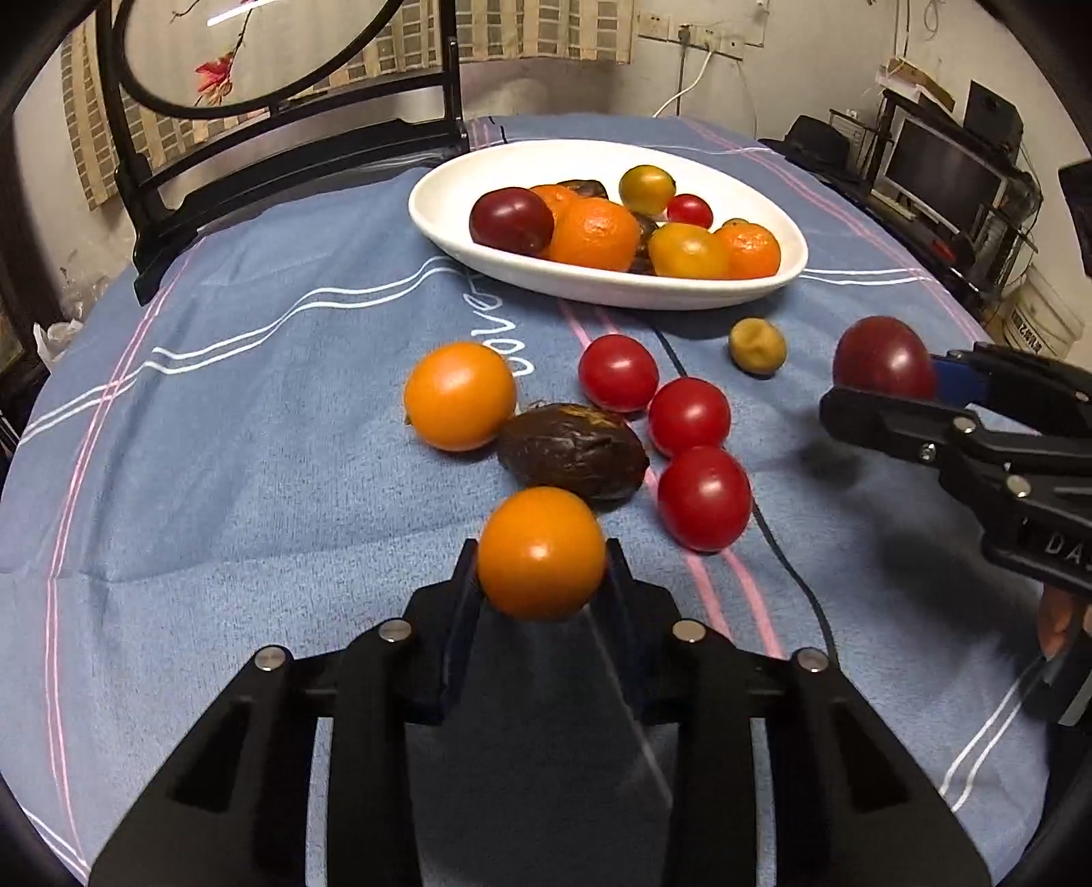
[request] Does the orange tomato at (541,551) come in narrower than 20 mm? (Y/N)
[reply] N.
[request] What displacement of the dark brown fruit at (572,454), in camera-frame left/right, up/down and forward/back, would make it coincide with the orange tomato at (541,551)? Give it in mm. No need to be exact.
[reply] 8 mm left, 22 mm down and 18 mm back.
